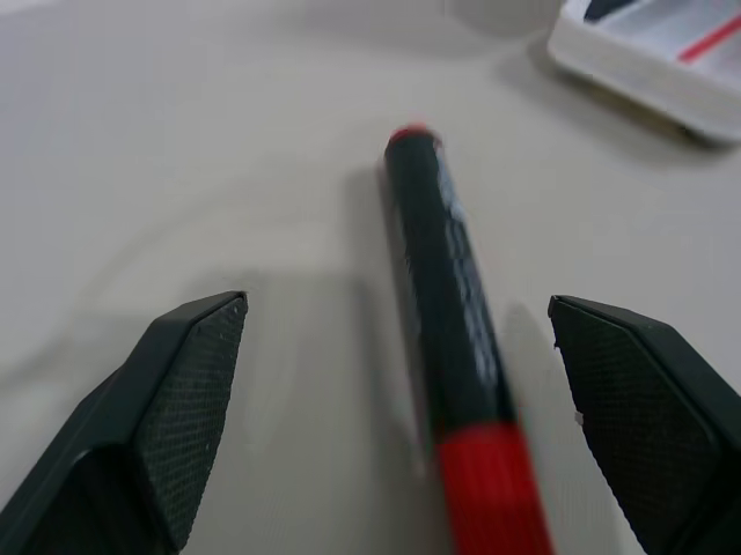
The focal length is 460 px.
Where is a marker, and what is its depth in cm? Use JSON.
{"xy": [494, 509], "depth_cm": 8.1}
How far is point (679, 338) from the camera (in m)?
0.072
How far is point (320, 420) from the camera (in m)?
0.101
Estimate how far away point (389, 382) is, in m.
0.108
